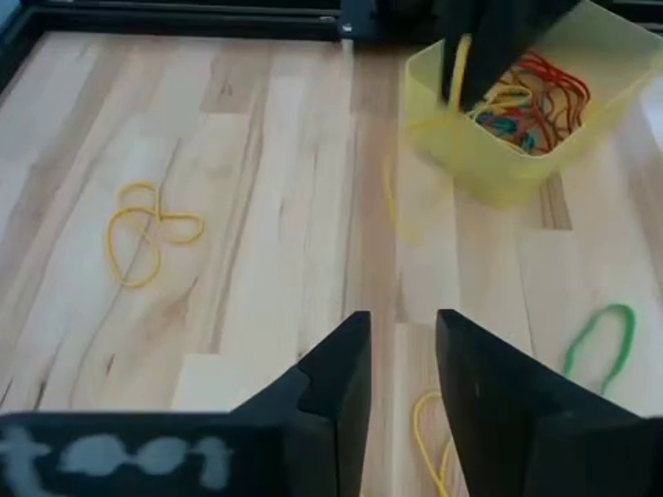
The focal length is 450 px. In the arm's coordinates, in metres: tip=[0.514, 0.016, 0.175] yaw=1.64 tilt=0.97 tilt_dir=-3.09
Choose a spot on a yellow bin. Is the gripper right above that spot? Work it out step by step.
Yellow bin: at (596, 46)
Going straight down, the gripper lands at: (382, 467)
Offset right in the image ~ 0.196 m
Offset up in the image ~ 0.334 m
Image right, in the arm's axes = (cos(yaw), sin(yaw)) = (cos(1.64), sin(1.64)) = (-0.069, 0.998)
Image up, in the arm's axes = (-sin(yaw), cos(yaw)) = (-0.998, -0.069)
Move = offset right * image right + offset up * image up = 0.196 * (-0.069, 0.998) + 0.334 * (-0.998, -0.069) = (-0.347, 0.173) m
Goal = tip + move = (0.514, 0.016) + (-0.347, 0.173) = (0.167, 0.189) m
Distance to move = sqrt((-0.347)**2 + 0.173**2) = 0.388 m
Lined up (within 0.02 m)? 0.388 >= 0.02, so no
